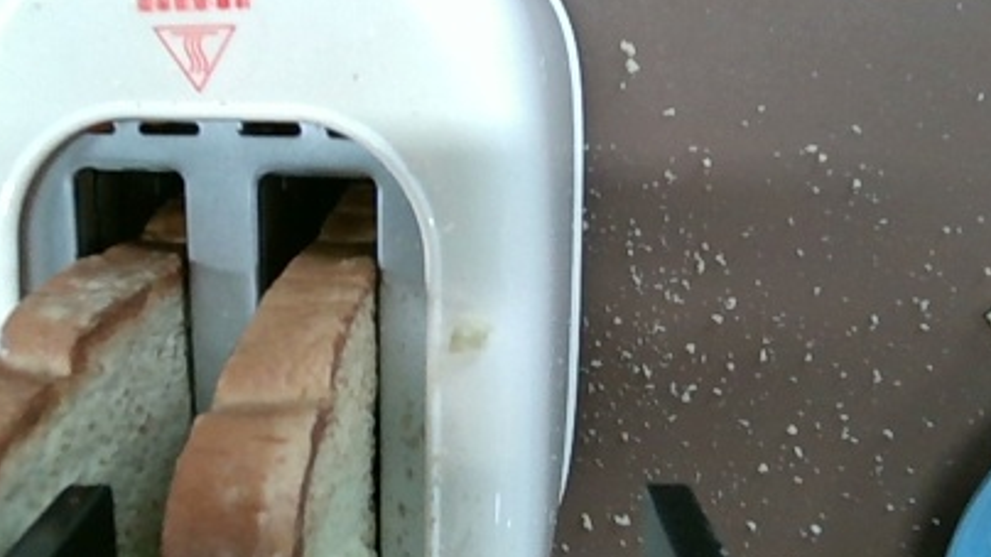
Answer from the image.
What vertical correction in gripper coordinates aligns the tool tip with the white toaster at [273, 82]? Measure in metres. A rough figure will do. Up 0.07 metres.
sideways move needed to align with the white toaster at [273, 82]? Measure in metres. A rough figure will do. Left 0.02 metres.
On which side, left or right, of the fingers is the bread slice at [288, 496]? Left.
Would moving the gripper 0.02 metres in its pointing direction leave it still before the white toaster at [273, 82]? Yes.
